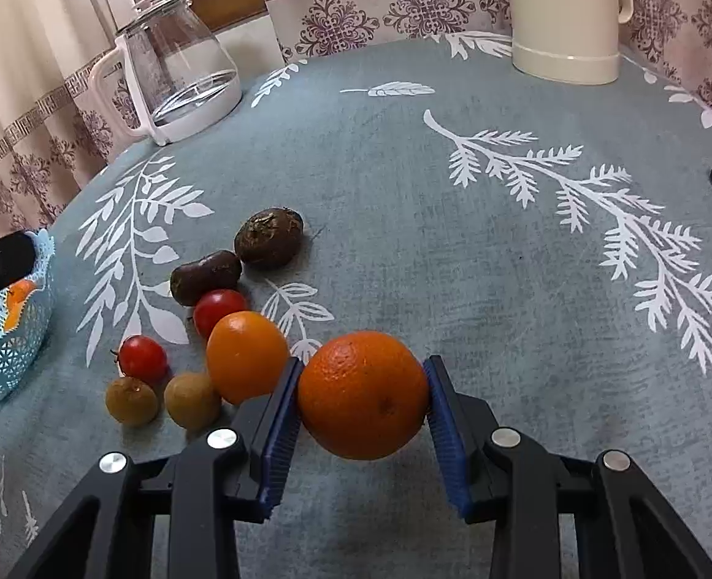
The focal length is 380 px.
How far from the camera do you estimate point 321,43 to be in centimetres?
51.3

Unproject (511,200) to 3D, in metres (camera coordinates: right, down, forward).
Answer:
(0.089, -0.050, 0.199)

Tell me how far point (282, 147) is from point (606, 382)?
0.989 feet

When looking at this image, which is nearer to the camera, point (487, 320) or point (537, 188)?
point (487, 320)

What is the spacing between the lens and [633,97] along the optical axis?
24.8 cm

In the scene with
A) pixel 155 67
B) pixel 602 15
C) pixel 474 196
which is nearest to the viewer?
pixel 474 196

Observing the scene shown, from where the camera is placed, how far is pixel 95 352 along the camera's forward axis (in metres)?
0.210

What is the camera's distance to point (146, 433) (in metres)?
0.159

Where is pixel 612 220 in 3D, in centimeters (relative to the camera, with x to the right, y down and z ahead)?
(14.1, -3.6, 17.0)

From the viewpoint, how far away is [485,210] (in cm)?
20.0

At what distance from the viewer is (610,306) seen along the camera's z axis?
0.462 ft

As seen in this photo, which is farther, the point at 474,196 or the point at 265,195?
the point at 265,195

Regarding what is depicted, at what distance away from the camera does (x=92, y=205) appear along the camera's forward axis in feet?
1.221

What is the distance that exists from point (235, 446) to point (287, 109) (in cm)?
38.5

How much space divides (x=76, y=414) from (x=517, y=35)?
50.5 cm

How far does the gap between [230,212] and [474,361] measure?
20.8 centimetres

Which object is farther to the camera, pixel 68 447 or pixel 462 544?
pixel 68 447

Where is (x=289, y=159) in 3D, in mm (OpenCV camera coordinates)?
(-55, -107, 296)

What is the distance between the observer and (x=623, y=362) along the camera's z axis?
12.3cm

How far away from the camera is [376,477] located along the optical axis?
0.411ft

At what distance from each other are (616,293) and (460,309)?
0.076 metres

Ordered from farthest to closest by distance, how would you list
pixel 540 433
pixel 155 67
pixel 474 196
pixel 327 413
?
1. pixel 155 67
2. pixel 474 196
3. pixel 540 433
4. pixel 327 413

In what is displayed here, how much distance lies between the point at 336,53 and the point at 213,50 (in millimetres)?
187
